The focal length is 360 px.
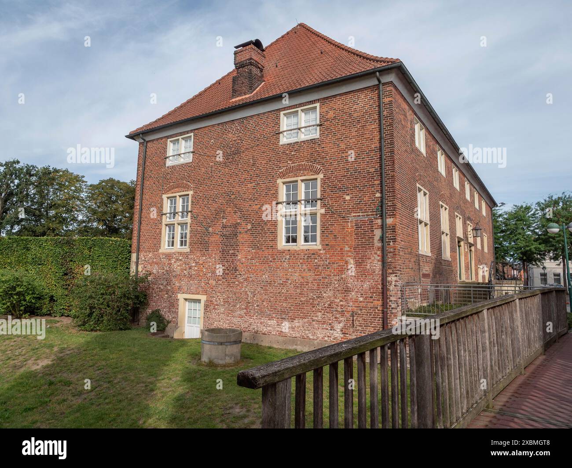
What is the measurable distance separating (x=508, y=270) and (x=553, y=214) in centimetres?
626

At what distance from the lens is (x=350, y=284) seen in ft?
32.8

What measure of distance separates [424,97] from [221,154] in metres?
7.24

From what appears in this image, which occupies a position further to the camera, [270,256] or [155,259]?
[155,259]

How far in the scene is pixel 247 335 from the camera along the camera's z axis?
38.4 feet

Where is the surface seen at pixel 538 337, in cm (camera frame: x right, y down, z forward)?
(566, 232, 815)

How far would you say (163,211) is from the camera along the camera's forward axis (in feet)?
48.1

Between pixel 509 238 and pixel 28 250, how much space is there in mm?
35086

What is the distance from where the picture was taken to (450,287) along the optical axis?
1406 centimetres

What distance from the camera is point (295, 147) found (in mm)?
11555

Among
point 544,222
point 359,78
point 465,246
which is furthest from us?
point 544,222

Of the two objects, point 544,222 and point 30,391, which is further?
point 544,222

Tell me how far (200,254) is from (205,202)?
1918 millimetres

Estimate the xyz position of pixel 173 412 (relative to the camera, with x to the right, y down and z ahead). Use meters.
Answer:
(-1.91, 3.03, 6.15)

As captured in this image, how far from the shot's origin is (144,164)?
15.7 meters

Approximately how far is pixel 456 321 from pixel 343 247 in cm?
609

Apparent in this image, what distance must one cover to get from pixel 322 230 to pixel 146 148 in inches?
373

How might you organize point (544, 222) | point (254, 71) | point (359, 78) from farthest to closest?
point (544, 222)
point (254, 71)
point (359, 78)

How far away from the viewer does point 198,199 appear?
13656 millimetres

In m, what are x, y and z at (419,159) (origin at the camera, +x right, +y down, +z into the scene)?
(4.48, -2.50, 12.23)

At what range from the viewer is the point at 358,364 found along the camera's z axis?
263 cm

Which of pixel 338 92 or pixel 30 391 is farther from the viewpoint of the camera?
pixel 338 92

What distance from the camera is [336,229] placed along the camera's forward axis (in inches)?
410
